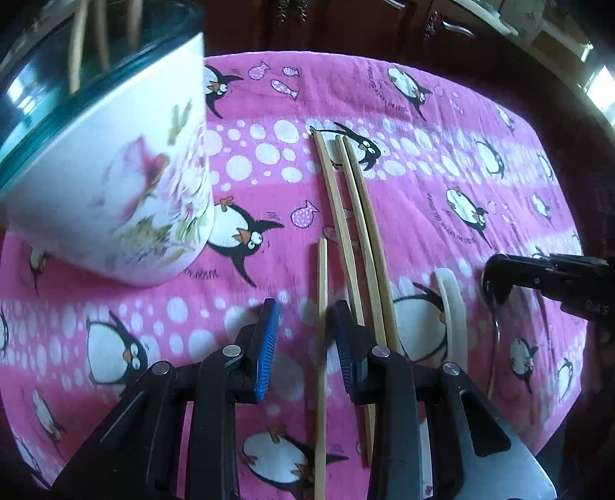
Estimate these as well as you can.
What distance separates the point at (456, 307) from the camera? (in inches)
5.1in

Pick the farther one: the white floral holder at (114, 192) or the surface at (296, 335).
the surface at (296, 335)

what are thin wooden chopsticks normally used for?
They're used in pairs to pick up and eat food.

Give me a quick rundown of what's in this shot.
Black gripper jaws reach over a pink cloth printed with penguins, fish and pale bubbles. Several thin wooden sticks lie on the cloth near a white utensil and a dark-handled one, with a floral container holding more sticks at the upper left. Dark wooden cabinets are in the background.

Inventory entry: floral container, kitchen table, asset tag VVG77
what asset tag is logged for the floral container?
The floral container's asset tag is VVG77.

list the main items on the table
Floral container, wooden sticks, white utensil, dark-handled utensil, penguin-print cloth

